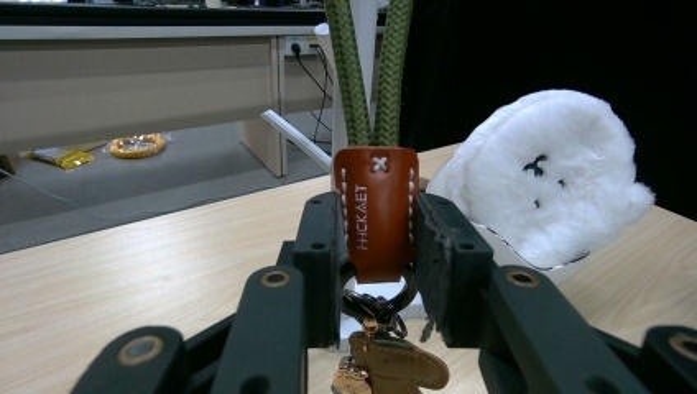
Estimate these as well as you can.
width of the plush in scene - 12.9 centimetres
the plush depth value - 26.6 centimetres
